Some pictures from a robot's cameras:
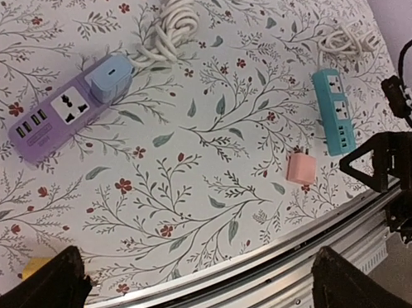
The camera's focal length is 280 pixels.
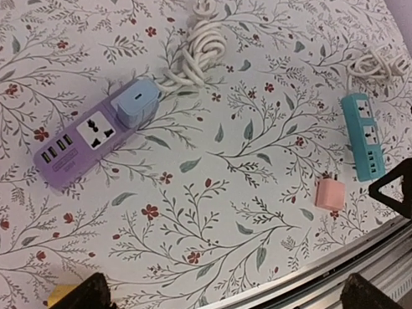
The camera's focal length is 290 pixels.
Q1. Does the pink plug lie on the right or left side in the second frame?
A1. right

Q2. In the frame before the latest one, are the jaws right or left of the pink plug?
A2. left

